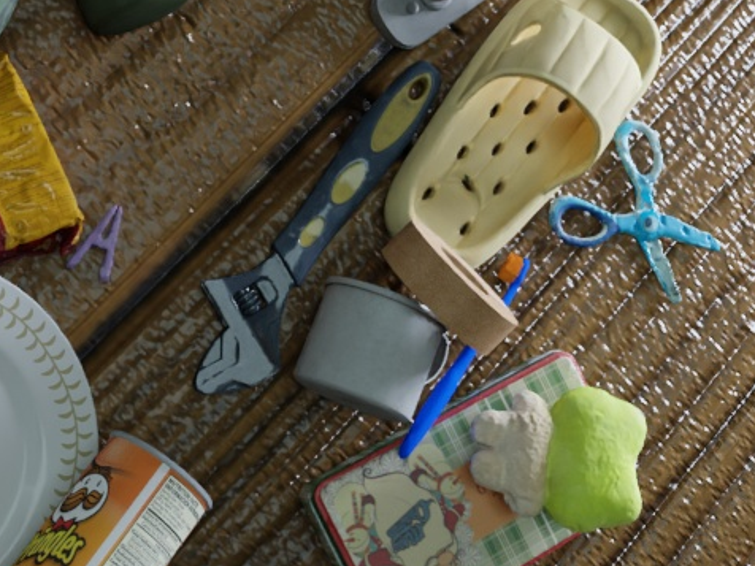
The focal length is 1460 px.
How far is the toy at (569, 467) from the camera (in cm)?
91.5
